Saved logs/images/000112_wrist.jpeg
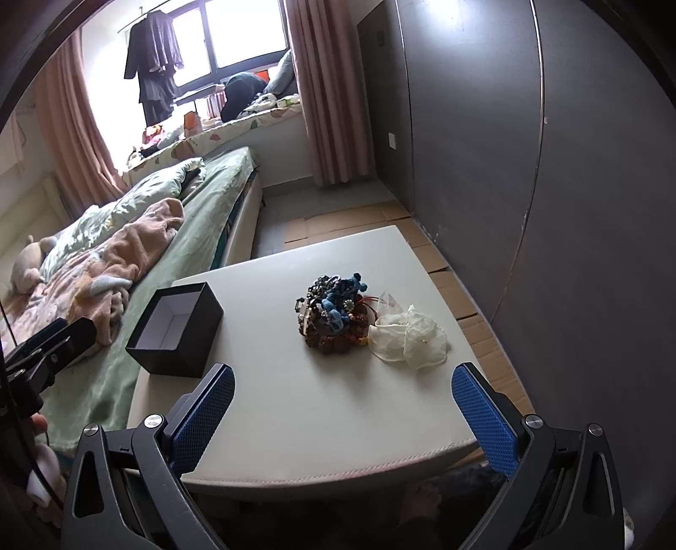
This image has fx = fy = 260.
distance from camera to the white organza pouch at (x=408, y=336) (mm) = 259
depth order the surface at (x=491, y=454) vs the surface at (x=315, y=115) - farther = surface at (x=315, y=115)
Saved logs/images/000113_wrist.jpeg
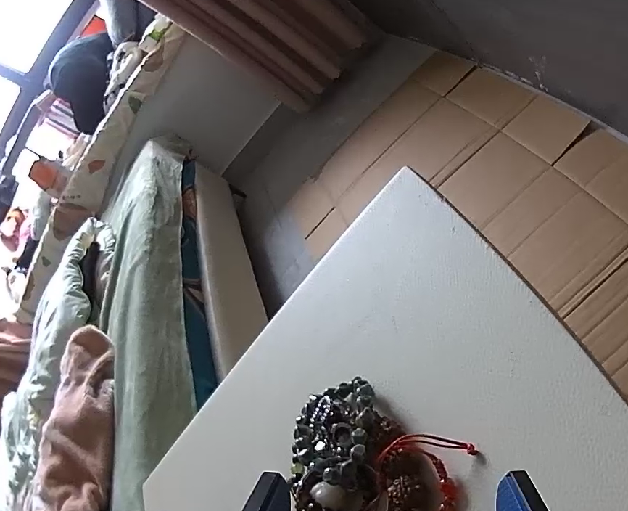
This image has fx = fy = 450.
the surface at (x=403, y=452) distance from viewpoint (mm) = 198
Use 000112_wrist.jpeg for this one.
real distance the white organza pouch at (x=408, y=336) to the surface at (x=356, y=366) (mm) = 62
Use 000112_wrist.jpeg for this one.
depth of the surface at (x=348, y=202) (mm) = 1531
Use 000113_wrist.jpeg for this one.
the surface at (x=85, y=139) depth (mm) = 2036
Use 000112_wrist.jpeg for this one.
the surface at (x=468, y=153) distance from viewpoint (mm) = 639
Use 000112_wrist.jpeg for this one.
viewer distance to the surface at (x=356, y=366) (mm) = 264
